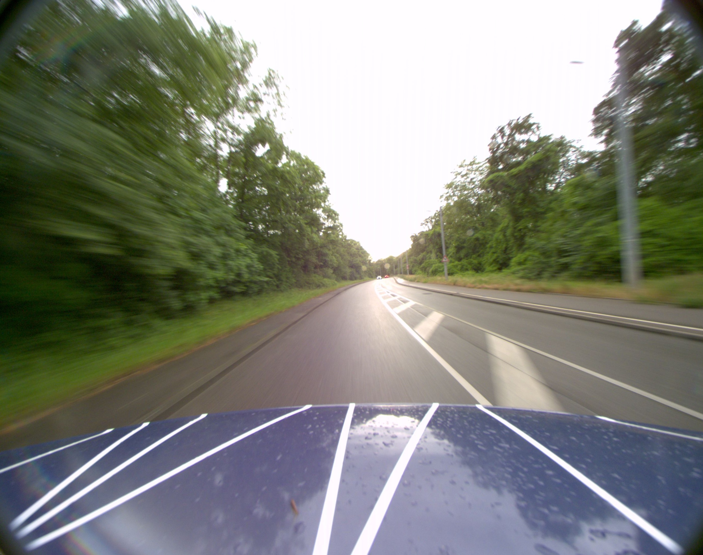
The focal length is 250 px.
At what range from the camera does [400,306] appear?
13.3 meters

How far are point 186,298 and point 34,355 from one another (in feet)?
13.9

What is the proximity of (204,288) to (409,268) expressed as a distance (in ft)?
227

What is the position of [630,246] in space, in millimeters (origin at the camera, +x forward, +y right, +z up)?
(9190, 10334, 1256)

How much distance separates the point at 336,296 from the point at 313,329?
13.2m

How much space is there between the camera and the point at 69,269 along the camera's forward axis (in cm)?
565

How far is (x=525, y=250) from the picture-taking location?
25730 millimetres

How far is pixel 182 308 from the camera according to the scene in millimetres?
9624

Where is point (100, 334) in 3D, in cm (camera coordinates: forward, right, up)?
(617, -631, -136)

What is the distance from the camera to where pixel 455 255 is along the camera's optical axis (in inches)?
1397

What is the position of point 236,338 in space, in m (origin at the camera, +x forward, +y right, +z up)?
(6.95, -3.29, -1.64)

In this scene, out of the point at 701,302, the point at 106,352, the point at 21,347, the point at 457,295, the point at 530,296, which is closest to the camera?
the point at 21,347

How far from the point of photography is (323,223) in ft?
98.0

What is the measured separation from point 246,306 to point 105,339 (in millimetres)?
7717

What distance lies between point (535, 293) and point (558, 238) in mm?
5238

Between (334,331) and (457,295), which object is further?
(457,295)

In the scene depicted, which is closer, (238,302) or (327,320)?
(327,320)

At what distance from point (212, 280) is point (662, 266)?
18.3 metres

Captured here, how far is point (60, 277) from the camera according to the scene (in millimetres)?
5087

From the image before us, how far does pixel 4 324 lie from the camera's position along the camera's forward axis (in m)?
4.43

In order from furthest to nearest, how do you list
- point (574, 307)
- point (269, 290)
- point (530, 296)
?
1. point (269, 290)
2. point (530, 296)
3. point (574, 307)

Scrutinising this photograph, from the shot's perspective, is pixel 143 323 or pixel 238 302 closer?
pixel 143 323

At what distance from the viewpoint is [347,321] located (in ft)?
31.0
